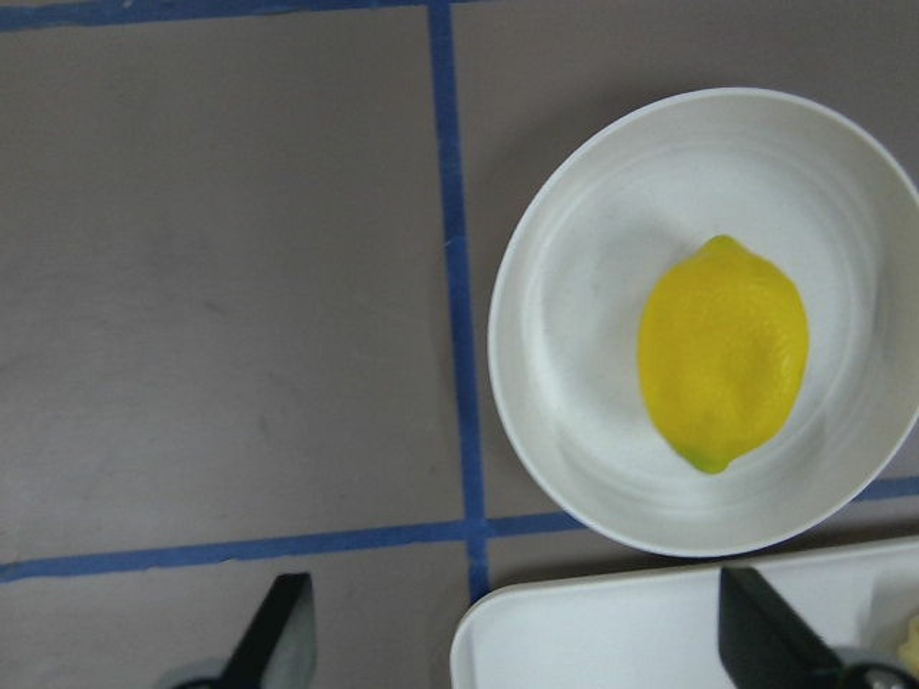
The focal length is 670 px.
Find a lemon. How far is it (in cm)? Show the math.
Pixel: (722, 333)
Opposite edges: (663, 274), (779, 428)
Apparent span = sqrt((779 - 663)^2 + (428 - 274)^2) = 193 px
Actual span: about 7.3 cm
Depth = focal length * actual span / apparent span = 670 * 7.3 / 193 = 25.3 cm
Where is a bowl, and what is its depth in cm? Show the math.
Pixel: (767, 168)
Opposite edges: (703, 91), (703, 556)
Apparent span = 556 - 91 = 465 px
Actual span: about 19.8 cm
Depth = focal length * actual span / apparent span = 670 * 19.8 / 465 = 28.5 cm
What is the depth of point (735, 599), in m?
0.136
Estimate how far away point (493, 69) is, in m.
0.281
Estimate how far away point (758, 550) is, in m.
0.325
